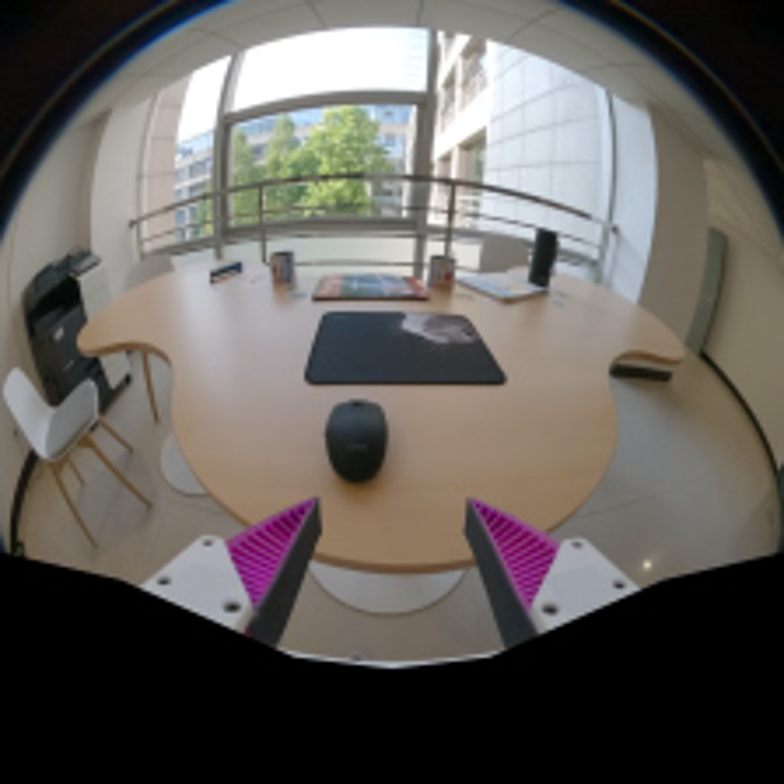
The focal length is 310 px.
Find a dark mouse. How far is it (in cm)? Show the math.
Position in the image: (355, 435)
Edge pixels: (327, 441), (386, 441)
Size in the image = 386 − 327 = 59 px
True size ≈ 5.7 cm
Depth = focal length × true size / size in the image = 310 × 5.7 / 59 = 29.9 cm
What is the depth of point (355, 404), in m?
0.336
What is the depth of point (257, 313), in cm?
60.7
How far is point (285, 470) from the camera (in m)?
0.287
